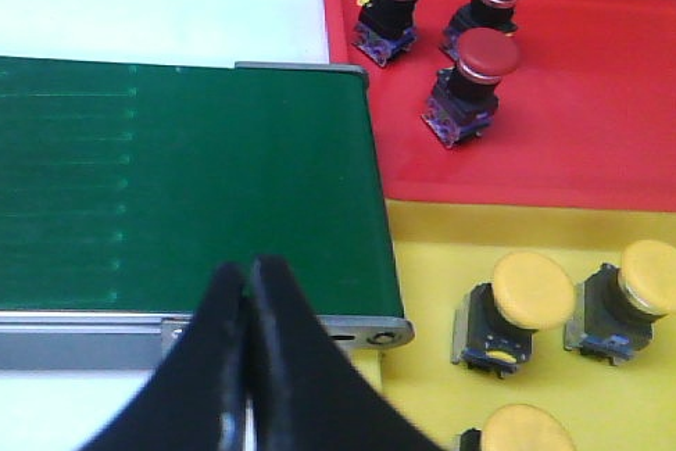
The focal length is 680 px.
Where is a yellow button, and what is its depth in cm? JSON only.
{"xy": [532, 287], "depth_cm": 31.2}
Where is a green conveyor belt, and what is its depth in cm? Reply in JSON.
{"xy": [29, 183], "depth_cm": 33.5}
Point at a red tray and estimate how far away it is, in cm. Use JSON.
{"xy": [593, 122], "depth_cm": 47.8}
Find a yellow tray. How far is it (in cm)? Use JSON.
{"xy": [628, 414], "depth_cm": 35.7}
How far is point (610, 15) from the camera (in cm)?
55.3
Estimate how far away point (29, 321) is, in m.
0.30
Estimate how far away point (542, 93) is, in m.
0.49
